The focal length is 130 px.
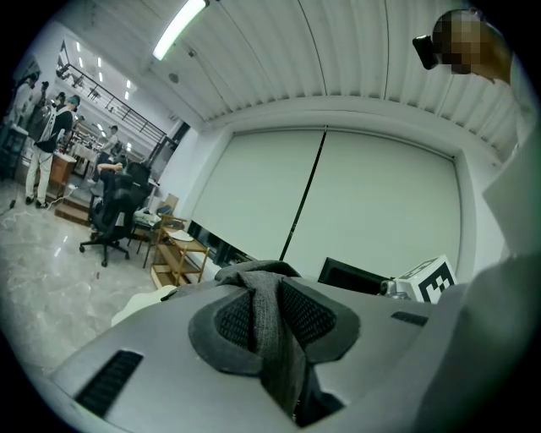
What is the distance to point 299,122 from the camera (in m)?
1.51

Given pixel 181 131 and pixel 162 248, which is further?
pixel 181 131

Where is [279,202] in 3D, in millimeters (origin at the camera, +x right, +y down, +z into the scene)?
(76, -138, 1368)

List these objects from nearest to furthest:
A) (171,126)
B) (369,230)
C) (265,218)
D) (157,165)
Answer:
(369,230), (265,218), (157,165), (171,126)

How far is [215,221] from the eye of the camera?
67.03 inches

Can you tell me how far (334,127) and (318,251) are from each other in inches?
59.89

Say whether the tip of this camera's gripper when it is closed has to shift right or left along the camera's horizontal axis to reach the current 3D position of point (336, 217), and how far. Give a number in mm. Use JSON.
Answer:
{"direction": "right", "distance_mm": 584}

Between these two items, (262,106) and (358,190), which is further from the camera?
(262,106)

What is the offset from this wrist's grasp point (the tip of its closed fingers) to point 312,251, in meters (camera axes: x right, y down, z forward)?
(0.353, 0.276, 0.990)

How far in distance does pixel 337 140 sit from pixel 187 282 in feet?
7.92

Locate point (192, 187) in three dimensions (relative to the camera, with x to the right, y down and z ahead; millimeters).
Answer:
(-1319, -462, 1876)

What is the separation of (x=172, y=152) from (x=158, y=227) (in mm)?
3679

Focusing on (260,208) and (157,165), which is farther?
(157,165)

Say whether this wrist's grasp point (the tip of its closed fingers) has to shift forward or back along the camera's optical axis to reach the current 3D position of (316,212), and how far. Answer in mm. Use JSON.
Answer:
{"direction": "forward", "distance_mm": 1074}

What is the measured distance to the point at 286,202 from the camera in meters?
1.33

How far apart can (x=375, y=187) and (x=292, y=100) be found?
5.197 feet

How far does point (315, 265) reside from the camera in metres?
1.05

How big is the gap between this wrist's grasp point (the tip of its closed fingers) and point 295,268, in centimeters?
111.8

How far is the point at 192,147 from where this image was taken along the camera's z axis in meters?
2.48

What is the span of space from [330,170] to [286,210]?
0.64m

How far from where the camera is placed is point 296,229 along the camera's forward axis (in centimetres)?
121.8

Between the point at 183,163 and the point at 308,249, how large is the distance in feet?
9.90

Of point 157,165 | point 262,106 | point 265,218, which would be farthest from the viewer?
point 157,165

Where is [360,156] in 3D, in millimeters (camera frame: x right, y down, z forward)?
(954, -643, 1147)

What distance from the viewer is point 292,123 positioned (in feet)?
5.20

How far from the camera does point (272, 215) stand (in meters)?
1.36

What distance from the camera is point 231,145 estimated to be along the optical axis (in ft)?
6.95
